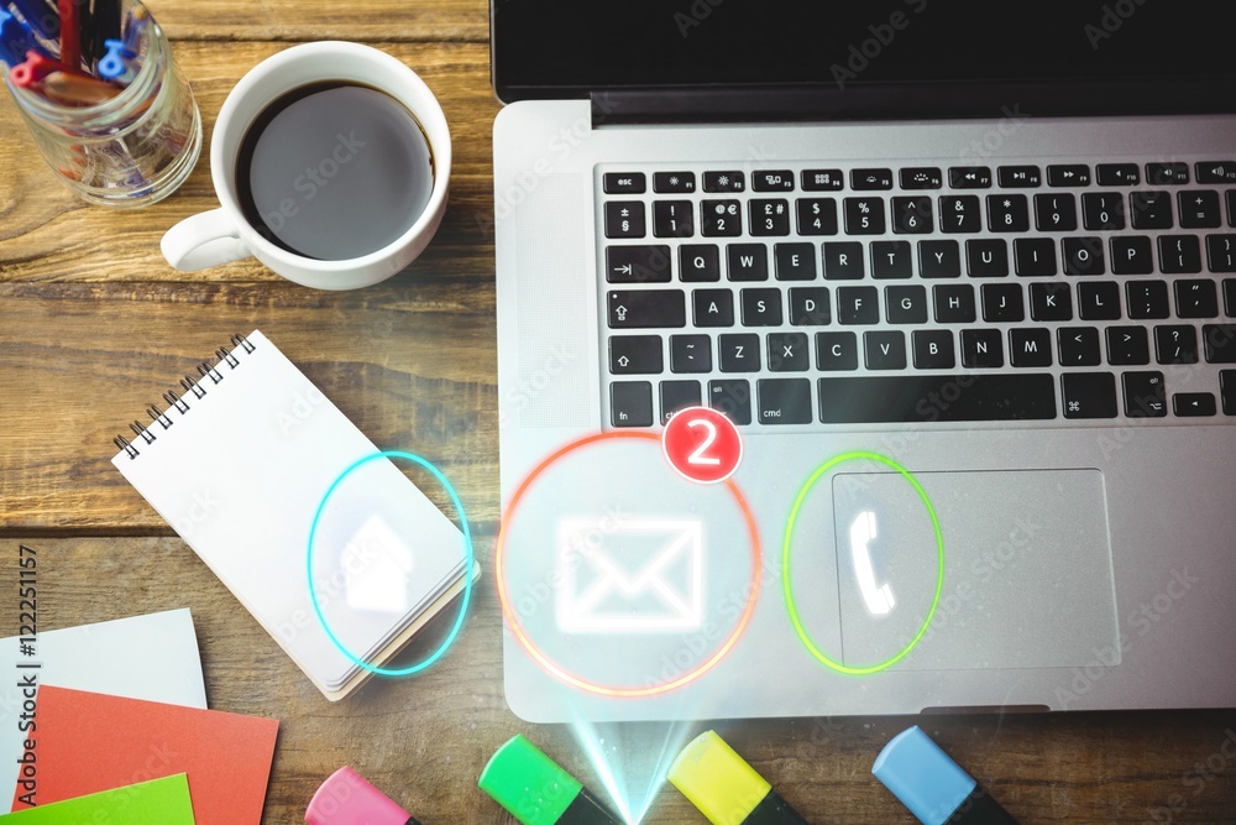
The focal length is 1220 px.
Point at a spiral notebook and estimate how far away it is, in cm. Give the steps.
Position in the image: (271, 507)
Edge pixels: (172, 391), (414, 633)
Apparent span = sqrt((414 - 172)^2 + (633 - 391)^2) = 342 px
Physical span ≈ 13.7 cm
Distance = focal length * physical span / apparent span = 1220 * 13.7 / 342 = 48.9 cm
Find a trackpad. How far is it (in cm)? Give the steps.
Position in the image: (985, 569)
Edge pixels: (837, 564), (1111, 574)
Apparent span = sqrt((1111 - 837)^2 + (574 - 564)^2) = 274 px
Physical span ≈ 10.7 cm
Distance = focal length * physical span / apparent span = 1220 * 10.7 / 274 = 47.6 cm
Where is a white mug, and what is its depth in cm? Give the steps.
Position in the image: (234, 128)
Edge pixels: (187, 271), (414, 73)
Apparent span = sqrt((414 - 187)^2 + (271 - 73)^2) = 301 px
Physical span ≈ 11.3 cm
Distance = focal length * physical span / apparent span = 1220 * 11.3 / 301 = 45.8 cm
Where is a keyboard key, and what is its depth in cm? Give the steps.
Position in the image: (937, 397)
Edge pixels: (821, 400), (1053, 397)
Apparent span = sqrt((1053 - 821)^2 + (400 - 397)^2) = 232 px
Physical span ≈ 9.1 cm
Distance = focal length * physical span / apparent span = 1220 * 9.1 / 232 = 47.9 cm
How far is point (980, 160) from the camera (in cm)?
49.4
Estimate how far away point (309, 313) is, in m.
0.509
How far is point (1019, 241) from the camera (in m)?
0.487
